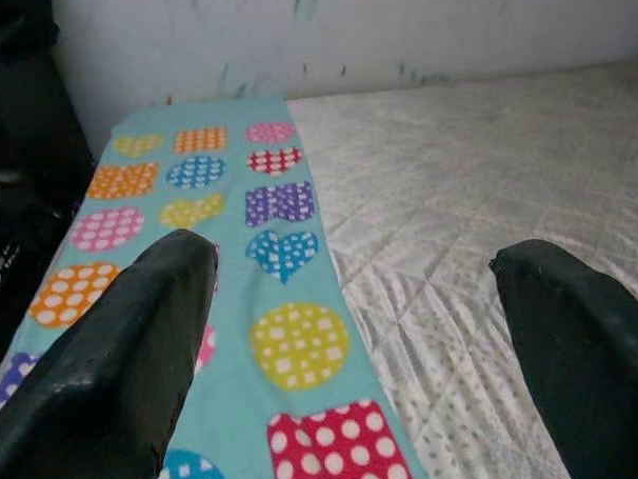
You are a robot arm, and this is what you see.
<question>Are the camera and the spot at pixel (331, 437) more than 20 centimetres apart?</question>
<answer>yep</answer>
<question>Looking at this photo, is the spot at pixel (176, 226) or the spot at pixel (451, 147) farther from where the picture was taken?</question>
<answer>the spot at pixel (451, 147)</answer>
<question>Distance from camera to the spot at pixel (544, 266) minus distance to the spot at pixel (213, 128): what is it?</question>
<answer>approximately -103.6 centimetres</answer>
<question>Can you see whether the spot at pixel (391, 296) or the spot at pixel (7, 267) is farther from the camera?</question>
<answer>the spot at pixel (7, 267)</answer>
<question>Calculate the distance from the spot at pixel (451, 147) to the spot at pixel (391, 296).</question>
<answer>approximately 52.0 centimetres</answer>
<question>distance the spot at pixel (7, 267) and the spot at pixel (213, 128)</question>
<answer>approximately 61.0 centimetres</answer>
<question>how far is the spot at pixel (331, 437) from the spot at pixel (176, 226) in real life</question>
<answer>approximately 48.1 centimetres</answer>
